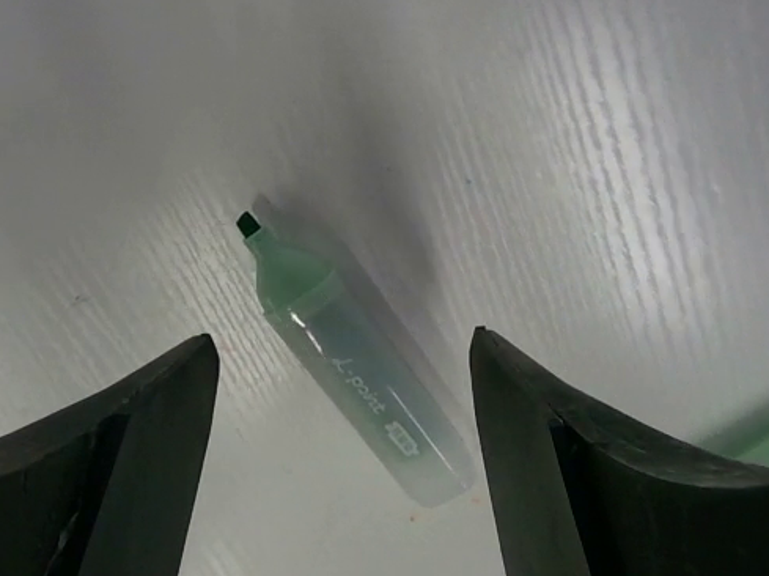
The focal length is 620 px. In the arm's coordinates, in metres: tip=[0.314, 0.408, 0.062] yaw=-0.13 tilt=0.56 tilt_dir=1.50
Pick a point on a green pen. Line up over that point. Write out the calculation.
Green pen: at (346, 353)
Going straight down, the gripper lands at: (351, 296)
Offset right in the image ≈ -0.002 m
Offset up in the image ≈ -0.016 m
Image right, in the arm's axes = (cos(yaw), sin(yaw)) = (cos(-0.13), sin(-0.13)) = (0.992, -0.130)
Image up, in the arm's axes = (-sin(yaw), cos(yaw)) = (0.130, 0.992)
Move = offset right × image right + offset up × image up = -0.002 × (0.992, -0.130) + (-0.016) × (0.130, 0.992) = (-0.004, -0.016) m
New position = tip + move = (0.314, 0.408) + (-0.004, -0.016) = (0.310, 0.392) m
Distance to move = √((-0.004)² + (-0.016)²) = 0.016 m
Lined up to begin with (within 0.02 m)? 0.016 < 0.02, so yes
